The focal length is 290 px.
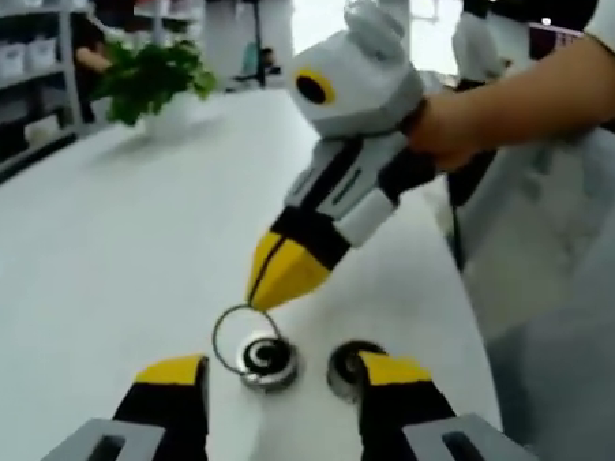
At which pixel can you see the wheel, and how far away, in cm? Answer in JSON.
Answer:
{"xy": [267, 362], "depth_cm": 17.2}

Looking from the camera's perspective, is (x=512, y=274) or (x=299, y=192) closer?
(x=299, y=192)

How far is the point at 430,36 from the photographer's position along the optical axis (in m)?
4.011

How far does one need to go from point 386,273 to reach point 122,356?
247 mm

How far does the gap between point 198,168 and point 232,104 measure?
0.843 meters

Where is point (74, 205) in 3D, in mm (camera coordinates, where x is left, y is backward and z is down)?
(416, -399, -43)

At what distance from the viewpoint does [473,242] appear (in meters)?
0.297

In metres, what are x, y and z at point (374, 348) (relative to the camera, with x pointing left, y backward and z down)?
(-0.046, -0.182, 0.079)

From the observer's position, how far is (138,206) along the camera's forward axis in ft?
1.274

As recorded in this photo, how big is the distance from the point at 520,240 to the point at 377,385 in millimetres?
247

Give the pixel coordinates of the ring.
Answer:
(239, 334)

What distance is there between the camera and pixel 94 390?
0.149m

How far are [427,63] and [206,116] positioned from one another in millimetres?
4906

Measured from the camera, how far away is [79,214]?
368 mm

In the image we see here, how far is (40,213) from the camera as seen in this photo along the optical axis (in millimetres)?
373

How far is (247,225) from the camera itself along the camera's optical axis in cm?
34.4

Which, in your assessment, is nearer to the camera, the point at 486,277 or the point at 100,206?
the point at 486,277

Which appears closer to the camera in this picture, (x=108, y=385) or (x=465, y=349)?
(x=108, y=385)

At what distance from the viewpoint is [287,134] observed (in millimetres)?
698
